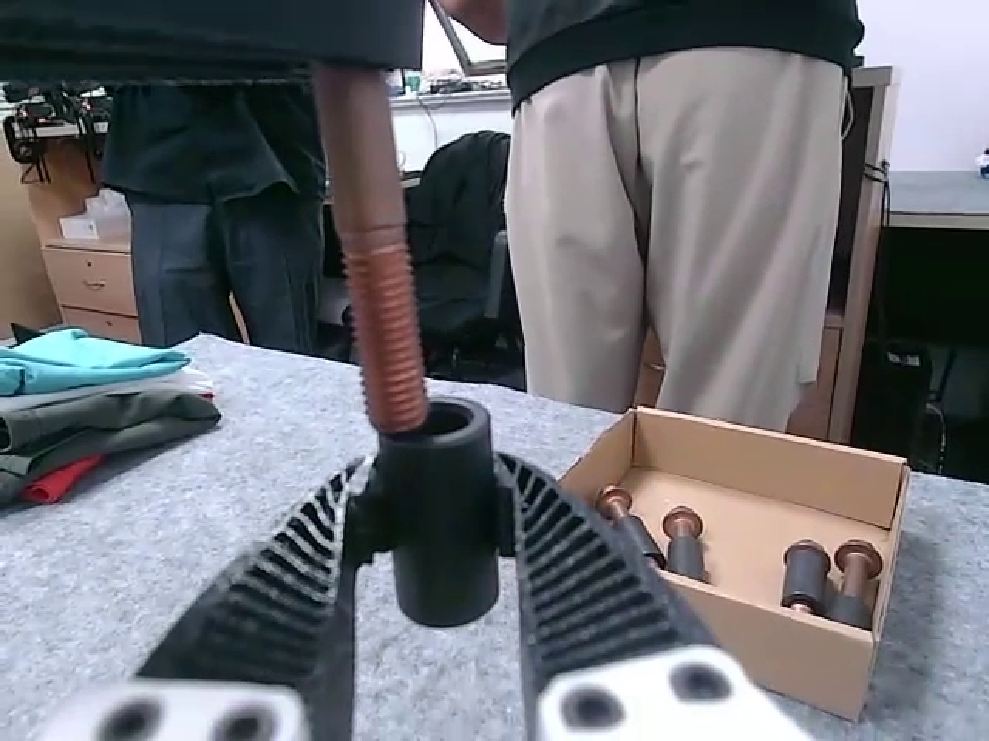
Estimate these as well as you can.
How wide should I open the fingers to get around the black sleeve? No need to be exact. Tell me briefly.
That'd be about 24 mm.
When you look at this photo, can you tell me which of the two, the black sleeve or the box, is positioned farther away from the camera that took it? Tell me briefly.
I think the box.
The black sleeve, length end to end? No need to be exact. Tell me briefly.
It's 42 mm long.
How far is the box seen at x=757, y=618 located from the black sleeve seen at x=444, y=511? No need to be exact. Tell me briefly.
Just about 202 mm.
